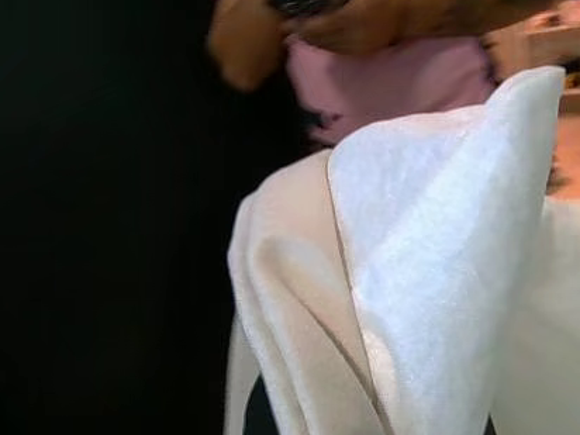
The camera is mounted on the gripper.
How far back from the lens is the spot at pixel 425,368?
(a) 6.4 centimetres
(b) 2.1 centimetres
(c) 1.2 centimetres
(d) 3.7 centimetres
a
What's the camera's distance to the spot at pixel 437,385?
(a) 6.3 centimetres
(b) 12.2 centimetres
a
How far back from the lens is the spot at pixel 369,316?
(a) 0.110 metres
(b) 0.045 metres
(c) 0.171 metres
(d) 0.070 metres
d
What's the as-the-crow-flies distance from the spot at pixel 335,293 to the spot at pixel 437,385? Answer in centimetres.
1.7 centimetres
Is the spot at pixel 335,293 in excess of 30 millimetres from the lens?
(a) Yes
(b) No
a
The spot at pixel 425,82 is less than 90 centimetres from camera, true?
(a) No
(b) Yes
b
